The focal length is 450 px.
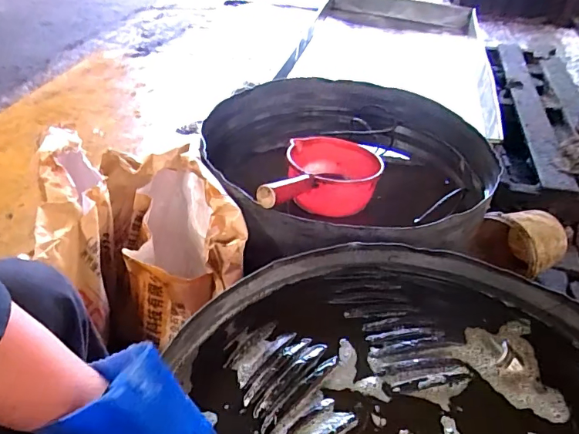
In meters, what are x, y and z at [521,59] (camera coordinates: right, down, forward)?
(0.753, -0.511, 1.448)

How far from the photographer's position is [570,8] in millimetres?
1804

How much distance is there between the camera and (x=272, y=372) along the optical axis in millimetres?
483

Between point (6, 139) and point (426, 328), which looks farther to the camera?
point (6, 139)

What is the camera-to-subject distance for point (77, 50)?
189.0 centimetres

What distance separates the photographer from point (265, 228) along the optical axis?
0.65 meters

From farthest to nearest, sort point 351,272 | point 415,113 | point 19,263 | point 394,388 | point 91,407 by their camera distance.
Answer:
point 415,113 > point 351,272 > point 394,388 > point 19,263 > point 91,407

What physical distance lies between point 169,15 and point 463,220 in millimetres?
2129

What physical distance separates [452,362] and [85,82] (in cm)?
162.0

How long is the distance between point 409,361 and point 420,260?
0.14 meters

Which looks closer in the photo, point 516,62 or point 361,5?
point 516,62

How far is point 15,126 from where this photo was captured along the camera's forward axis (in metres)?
1.43

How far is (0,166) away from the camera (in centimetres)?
126.3

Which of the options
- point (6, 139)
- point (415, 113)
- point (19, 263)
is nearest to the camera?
point (19, 263)

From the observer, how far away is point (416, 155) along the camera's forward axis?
981 millimetres

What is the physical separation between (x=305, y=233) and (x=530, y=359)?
0.31m

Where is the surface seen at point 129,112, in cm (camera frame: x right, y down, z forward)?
(-53.4, -34.7, 148.7)

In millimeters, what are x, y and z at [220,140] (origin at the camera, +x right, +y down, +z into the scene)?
(-142, -158, 925)

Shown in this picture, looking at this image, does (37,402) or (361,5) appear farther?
(361,5)

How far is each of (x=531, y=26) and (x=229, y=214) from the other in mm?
1778

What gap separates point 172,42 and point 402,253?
173.1cm

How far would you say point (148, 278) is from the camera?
0.67m

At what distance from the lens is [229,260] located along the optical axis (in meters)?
0.62
